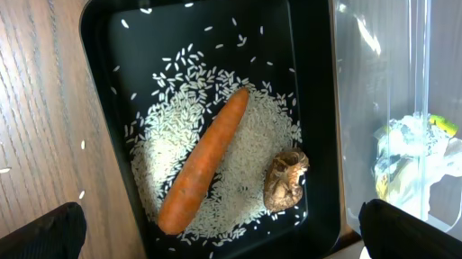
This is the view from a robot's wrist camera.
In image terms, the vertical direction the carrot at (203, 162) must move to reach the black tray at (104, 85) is up.
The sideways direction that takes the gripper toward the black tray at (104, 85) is left.
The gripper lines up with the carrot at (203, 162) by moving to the left.
